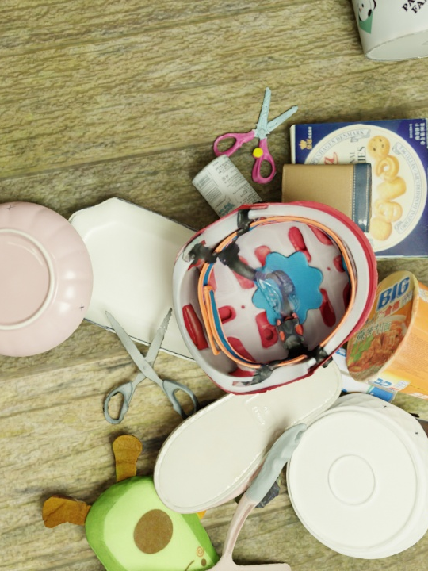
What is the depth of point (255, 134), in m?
0.968
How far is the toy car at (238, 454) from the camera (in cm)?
94.8
